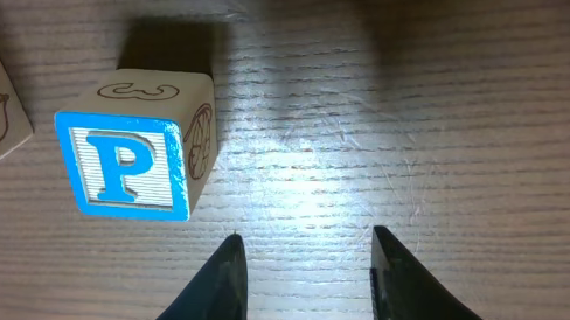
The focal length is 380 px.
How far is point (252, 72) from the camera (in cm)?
11.1
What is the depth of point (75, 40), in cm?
10.9
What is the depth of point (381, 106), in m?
0.113
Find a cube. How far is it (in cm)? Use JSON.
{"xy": [134, 127], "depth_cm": 8.6}
